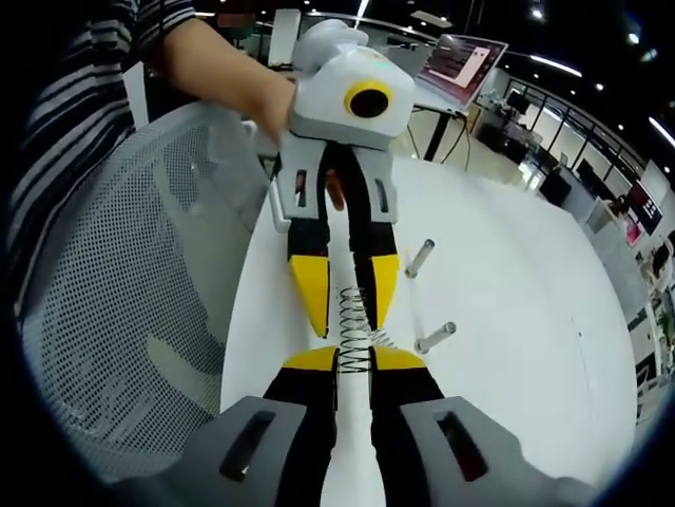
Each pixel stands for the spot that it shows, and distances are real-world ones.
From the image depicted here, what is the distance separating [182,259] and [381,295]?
8.13 inches

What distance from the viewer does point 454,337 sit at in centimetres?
22.1

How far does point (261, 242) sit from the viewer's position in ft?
0.876

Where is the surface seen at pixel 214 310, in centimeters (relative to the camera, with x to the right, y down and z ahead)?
(-15.1, 6.8, 21.9)

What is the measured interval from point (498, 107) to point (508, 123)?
403mm

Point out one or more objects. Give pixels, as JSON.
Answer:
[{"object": "mesh chair", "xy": [149, 317]}, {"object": "spring", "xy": [352, 317]}]

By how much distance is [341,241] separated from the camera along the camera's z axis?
0.288 metres

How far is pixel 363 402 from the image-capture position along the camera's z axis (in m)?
0.167

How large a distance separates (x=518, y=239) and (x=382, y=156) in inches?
16.27

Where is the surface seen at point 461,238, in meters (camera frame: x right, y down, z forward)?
(0.191, -0.021, 0.338)

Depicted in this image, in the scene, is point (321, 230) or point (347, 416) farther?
point (347, 416)

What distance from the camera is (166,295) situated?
0.167 meters

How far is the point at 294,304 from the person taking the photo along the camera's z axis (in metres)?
0.222

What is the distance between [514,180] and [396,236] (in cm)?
384.1

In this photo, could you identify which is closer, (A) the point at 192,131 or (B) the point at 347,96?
(B) the point at 347,96

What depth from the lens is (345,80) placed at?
95 mm

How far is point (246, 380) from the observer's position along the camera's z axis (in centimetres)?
16.2

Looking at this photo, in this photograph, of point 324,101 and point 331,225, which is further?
point 331,225
